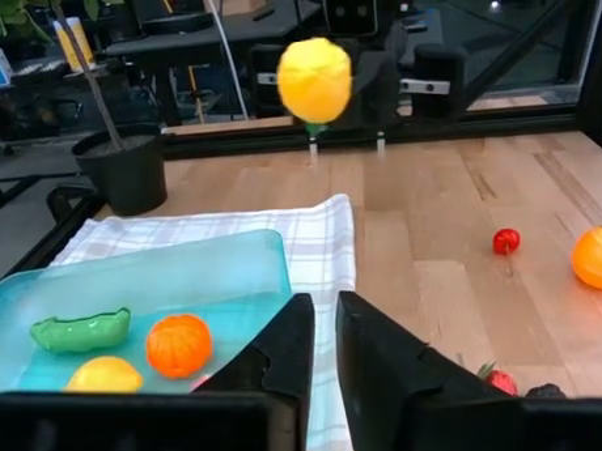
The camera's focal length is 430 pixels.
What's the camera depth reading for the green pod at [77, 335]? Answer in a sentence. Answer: Along the camera's viewing axis, the green pod at [77, 335] is 36.1 cm out.
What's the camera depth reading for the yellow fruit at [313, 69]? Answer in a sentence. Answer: Along the camera's viewing axis, the yellow fruit at [313, 69] is 25.2 cm out.
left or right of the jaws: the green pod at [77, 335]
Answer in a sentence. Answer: To grasp the green pod at [77, 335], the jaws have to slide left.
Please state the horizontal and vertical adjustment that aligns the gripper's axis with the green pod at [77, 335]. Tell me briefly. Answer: Move 19.0 cm to the left and 14.5 cm down.
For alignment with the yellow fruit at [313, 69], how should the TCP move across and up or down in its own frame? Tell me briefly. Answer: Go 0.5 cm to the right and 6.5 cm up.
